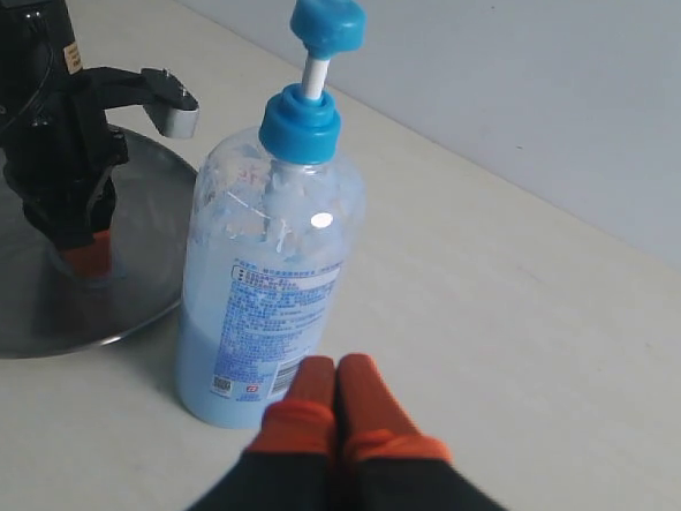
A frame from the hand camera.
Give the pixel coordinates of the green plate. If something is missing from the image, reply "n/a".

n/a

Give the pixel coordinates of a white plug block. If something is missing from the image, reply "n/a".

n/a

